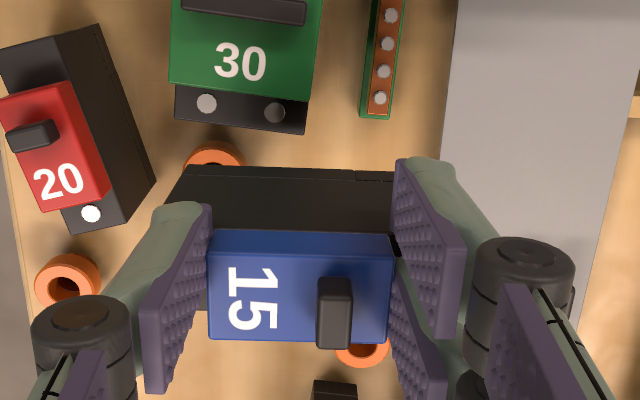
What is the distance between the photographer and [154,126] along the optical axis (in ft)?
0.898

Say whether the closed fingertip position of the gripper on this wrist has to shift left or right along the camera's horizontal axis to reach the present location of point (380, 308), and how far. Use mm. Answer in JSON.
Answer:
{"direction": "right", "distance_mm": 19}

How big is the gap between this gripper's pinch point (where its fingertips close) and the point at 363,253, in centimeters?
1.6

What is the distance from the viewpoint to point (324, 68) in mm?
265

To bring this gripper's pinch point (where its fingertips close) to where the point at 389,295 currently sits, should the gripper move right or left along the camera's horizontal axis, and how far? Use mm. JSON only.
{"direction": "right", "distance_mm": 21}

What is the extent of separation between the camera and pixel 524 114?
25.9 cm

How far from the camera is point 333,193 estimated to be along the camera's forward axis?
0.172 meters

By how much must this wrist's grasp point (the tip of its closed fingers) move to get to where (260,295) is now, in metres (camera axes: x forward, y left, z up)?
(0.009, 0.010, -0.006)

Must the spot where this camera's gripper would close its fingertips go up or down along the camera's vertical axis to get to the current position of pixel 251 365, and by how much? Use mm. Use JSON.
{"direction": "down", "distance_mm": 75}

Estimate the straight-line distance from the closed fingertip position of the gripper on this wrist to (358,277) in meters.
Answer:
0.016

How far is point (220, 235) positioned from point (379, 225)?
4.1cm

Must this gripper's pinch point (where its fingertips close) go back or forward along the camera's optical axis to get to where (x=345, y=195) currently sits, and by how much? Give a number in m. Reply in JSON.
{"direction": "forward", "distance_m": 0.041}

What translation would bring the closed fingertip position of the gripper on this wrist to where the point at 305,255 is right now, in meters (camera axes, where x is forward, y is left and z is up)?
(0.006, -0.001, 0.004)

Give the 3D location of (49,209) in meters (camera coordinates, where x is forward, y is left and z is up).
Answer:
(0.221, 0.102, -0.004)

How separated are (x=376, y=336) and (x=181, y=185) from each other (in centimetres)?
7.2

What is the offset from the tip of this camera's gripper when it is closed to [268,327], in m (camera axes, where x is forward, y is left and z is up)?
(0.012, 0.008, -0.014)

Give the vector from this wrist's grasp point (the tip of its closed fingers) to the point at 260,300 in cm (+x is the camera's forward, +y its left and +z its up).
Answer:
(1.0, 1.0, -0.7)

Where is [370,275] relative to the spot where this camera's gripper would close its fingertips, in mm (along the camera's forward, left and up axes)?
(8, -16, -1)

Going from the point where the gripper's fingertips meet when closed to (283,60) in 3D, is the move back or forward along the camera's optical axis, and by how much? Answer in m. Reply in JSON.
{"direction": "forward", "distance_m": 0.072}

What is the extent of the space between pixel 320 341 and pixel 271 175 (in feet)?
0.221
